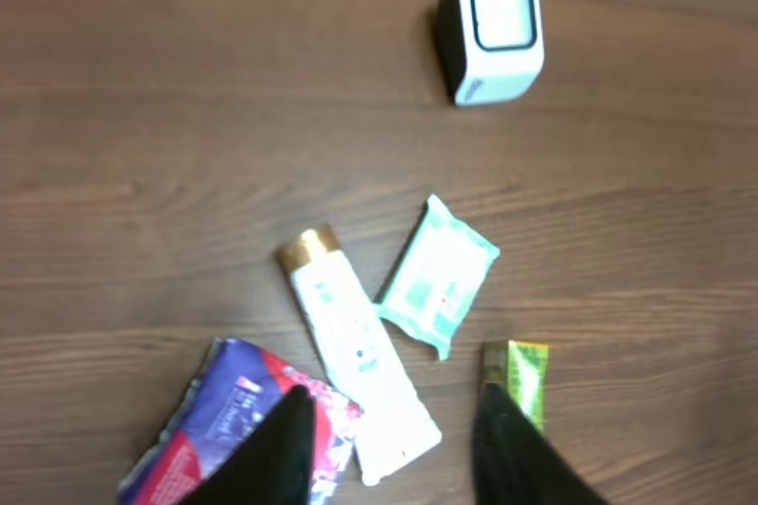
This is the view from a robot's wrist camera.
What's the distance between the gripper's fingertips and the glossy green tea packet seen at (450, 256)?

14.1 inches

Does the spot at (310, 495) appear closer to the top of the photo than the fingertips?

no

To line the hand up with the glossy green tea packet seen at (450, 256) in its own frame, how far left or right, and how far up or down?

right by 2.4 inches, down by 5.4 inches

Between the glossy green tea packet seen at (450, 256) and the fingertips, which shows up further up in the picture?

the glossy green tea packet seen at (450, 256)

